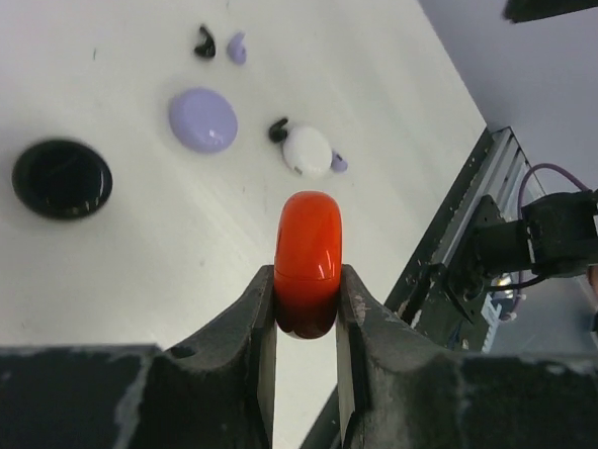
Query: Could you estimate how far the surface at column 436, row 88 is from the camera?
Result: About 561 mm.
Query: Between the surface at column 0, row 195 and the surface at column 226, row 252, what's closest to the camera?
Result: The surface at column 0, row 195.
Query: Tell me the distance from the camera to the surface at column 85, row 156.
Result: About 231 mm.
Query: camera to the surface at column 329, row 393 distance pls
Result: About 320 mm.
